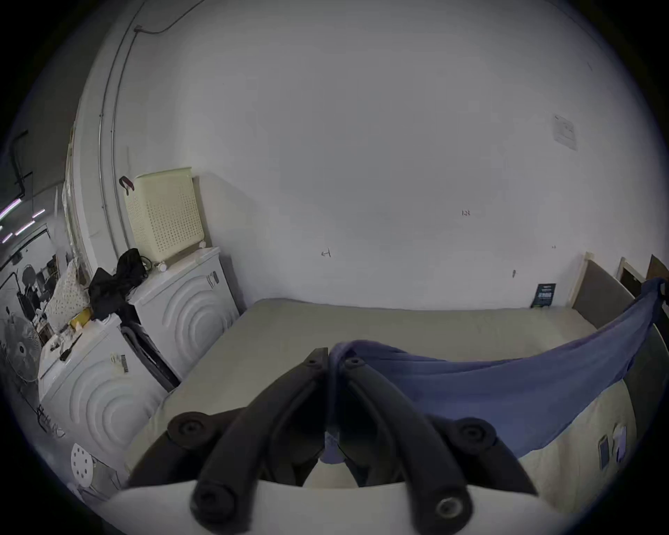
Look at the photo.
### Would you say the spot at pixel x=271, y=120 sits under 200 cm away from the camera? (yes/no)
Yes

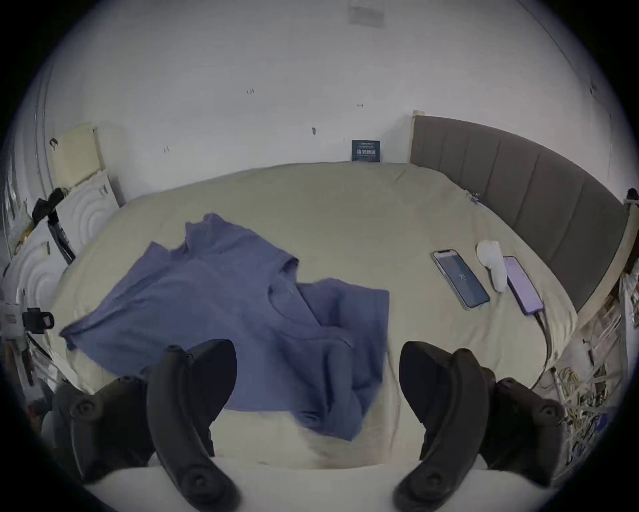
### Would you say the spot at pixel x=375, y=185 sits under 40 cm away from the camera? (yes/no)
No

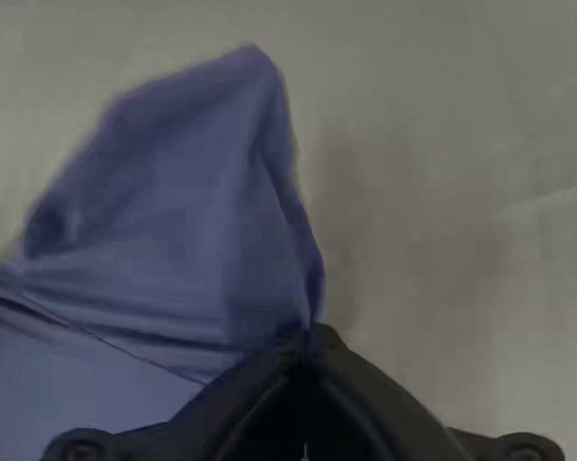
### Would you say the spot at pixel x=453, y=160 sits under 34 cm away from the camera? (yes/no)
Yes

